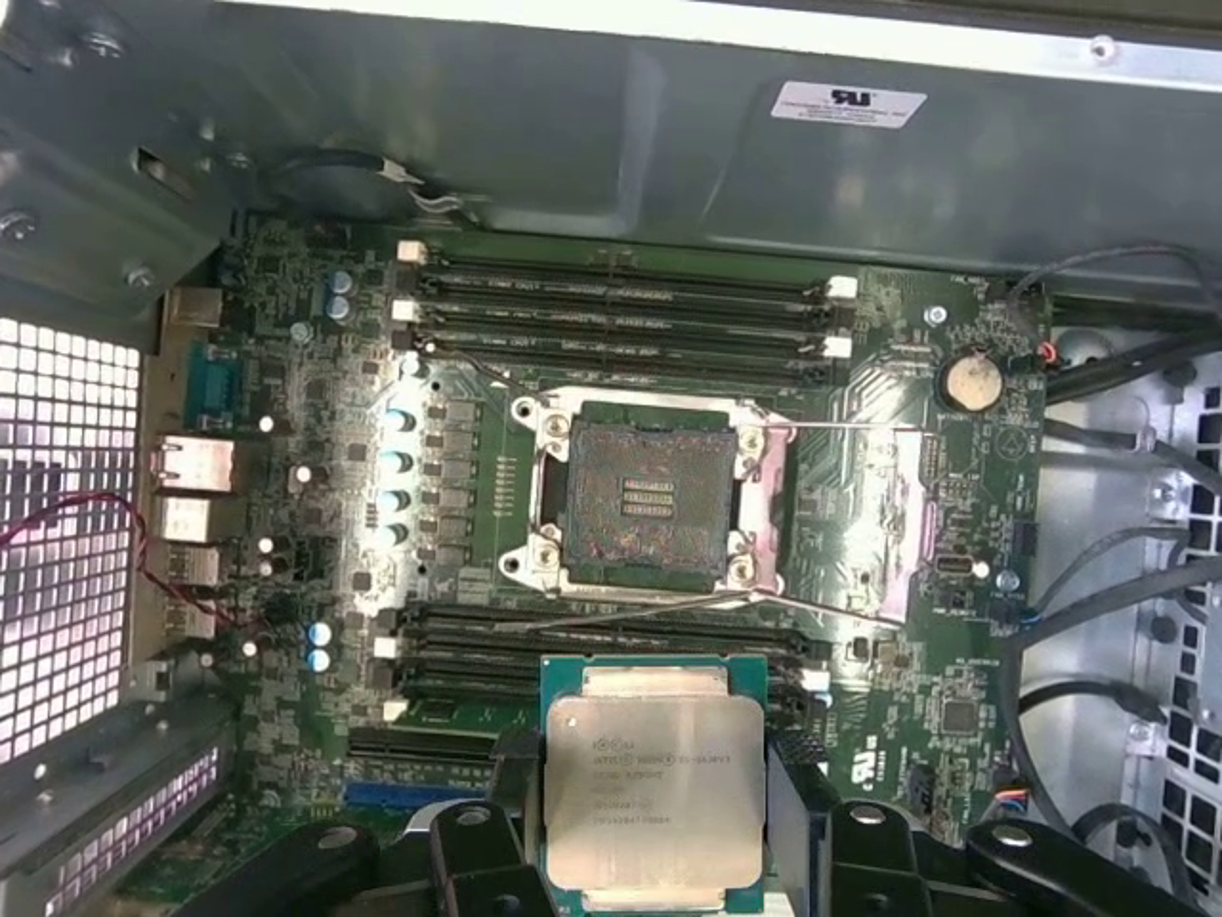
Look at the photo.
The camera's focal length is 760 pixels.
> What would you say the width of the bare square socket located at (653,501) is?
8.7 cm
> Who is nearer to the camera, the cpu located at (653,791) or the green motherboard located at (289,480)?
the cpu
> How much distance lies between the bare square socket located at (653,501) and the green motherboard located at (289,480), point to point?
13.2 cm
